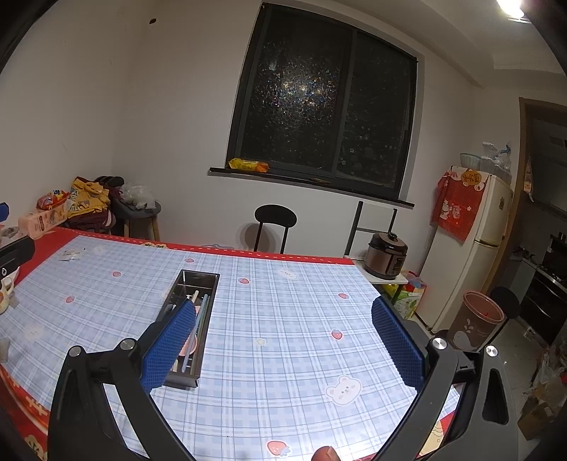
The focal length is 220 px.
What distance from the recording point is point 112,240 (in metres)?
0.595

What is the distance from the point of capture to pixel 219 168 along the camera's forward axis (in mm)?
1272

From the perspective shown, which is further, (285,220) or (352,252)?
(352,252)

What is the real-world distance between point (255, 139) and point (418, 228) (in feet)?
5.078

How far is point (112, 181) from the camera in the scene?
99.3cm

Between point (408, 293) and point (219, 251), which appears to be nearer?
point (219, 251)

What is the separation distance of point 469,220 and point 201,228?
1.951 meters

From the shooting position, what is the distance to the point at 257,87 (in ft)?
3.998

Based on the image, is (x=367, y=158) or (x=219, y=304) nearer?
(x=219, y=304)

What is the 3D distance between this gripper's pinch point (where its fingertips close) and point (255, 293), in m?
0.408

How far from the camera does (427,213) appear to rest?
5.382 feet

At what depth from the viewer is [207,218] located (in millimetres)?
1381

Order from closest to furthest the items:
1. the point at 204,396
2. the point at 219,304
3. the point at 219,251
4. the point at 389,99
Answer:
the point at 204,396 → the point at 219,304 → the point at 219,251 → the point at 389,99

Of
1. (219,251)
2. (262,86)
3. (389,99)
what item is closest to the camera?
(219,251)

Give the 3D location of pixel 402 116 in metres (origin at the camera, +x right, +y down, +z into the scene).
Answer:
(1.016, -1.006, 1.440)

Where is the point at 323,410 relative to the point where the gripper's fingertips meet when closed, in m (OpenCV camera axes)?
(0.061, 0.227, 0.117)

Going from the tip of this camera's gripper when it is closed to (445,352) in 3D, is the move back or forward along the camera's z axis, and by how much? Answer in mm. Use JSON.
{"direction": "back", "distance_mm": 75}

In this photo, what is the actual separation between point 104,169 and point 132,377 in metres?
1.579

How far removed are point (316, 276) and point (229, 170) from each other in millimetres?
932

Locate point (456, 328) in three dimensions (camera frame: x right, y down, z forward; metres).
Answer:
(0.801, 0.425, 0.691)

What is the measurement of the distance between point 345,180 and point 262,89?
899mm

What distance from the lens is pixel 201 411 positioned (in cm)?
21.4

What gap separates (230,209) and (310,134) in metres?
0.761

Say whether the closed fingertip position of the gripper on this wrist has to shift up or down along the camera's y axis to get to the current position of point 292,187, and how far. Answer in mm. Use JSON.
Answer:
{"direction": "up", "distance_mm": 353}

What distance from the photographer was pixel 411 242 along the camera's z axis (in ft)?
5.652

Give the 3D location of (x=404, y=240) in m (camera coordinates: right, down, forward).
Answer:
(1.064, 0.041, 1.697)

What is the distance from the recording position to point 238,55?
103.8 cm
